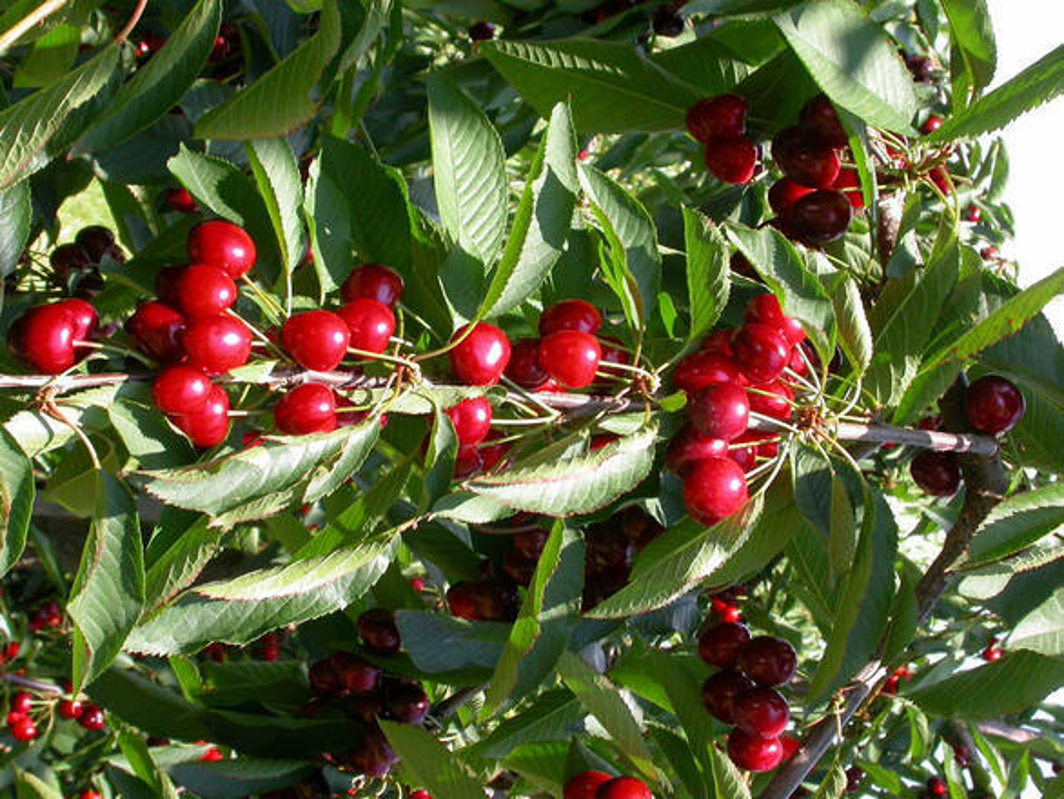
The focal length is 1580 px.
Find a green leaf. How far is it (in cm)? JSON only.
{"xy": [262, 601], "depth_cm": 53.0}
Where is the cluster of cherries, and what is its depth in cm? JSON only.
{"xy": [730, 405], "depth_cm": 53.3}
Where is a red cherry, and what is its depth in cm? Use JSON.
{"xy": [316, 340], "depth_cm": 49.4}
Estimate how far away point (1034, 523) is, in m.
0.574
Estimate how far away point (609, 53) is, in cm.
61.1
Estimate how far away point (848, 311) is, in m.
0.555
